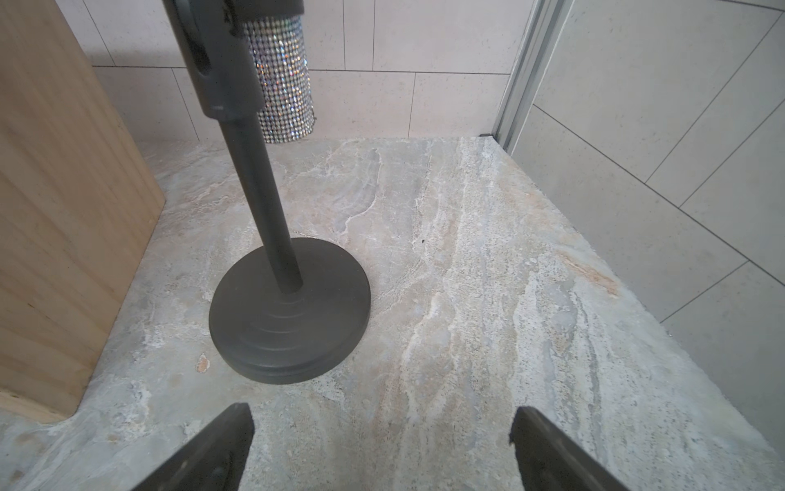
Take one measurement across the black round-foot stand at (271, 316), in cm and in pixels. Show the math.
Physical size: about 11.1 cm
Endpoints: (210, 333), (369, 290)
Size in pixels = sqrt((369 - 210)^2 + (333 - 290)^2) = 165 px
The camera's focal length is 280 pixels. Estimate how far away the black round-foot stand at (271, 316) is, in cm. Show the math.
Distance from the camera = focal length * physical size / size in pixels = 280 * 11.1 / 165 = 18.8 cm
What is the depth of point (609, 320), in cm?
21.9
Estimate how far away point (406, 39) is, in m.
0.344
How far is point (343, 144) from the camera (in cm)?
39.3
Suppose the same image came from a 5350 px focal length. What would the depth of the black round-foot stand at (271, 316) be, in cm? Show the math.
Distance from the camera = focal length * physical size / size in pixels = 5350 * 11.1 / 165 = 359.9 cm
